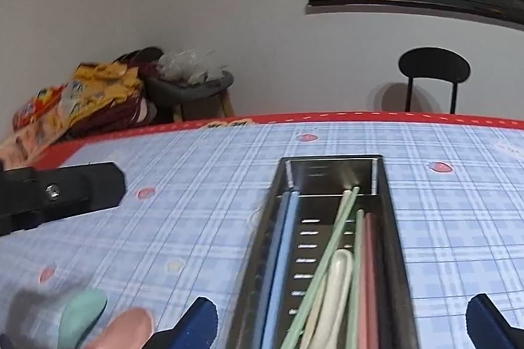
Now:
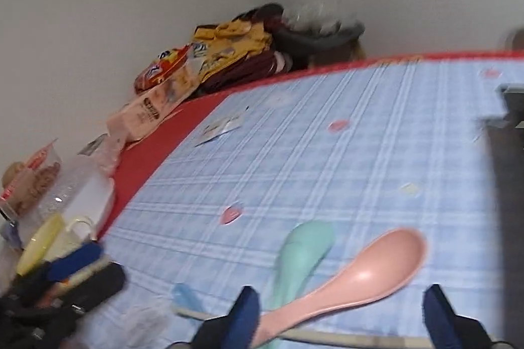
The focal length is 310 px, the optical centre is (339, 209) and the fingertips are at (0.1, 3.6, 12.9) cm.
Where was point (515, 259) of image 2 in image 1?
[229, 347]
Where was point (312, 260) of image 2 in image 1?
[83, 325]
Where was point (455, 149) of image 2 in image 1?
[230, 224]
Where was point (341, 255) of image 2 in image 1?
[106, 324]
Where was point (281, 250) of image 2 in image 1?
[63, 314]
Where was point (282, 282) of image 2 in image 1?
[60, 342]
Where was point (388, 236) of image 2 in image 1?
[126, 313]
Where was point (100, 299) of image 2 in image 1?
out of view
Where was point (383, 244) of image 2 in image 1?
[121, 321]
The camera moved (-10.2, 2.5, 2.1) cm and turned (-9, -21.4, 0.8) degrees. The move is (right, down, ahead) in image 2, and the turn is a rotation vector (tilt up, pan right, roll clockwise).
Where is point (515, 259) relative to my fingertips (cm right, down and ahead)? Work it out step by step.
Same point in image 1: (229, 347)
Lens distortion: too large to triangulate
Depth: about 17.6 cm
Right of the camera: about 11.4 cm
Down from the camera: about 3.2 cm
Offset = (right, down, depth) - fingertips = (11.4, 3.2, 17.6) - (0.1, 3.6, 12.9) = (11.3, -0.4, 4.7) cm
Between the fingers? no
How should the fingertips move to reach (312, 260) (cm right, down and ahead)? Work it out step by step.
Same point in image 1: (83, 325)
Lens distortion: too large to triangulate
Depth: about 21.1 cm
Right of the camera = (x - centre x) * depth / focal length = (312 - 339) * 21.1 / 310 = -1.8 cm
Down from the camera = (y - centre y) * depth / focal length = (260 - 209) * 21.1 / 310 = 3.5 cm
Offset = (right, down, depth) - fingertips = (-1.8, 3.5, 21.1) - (0.1, 3.6, 12.9) = (-1.9, -0.1, 8.2) cm
Between the fingers? no
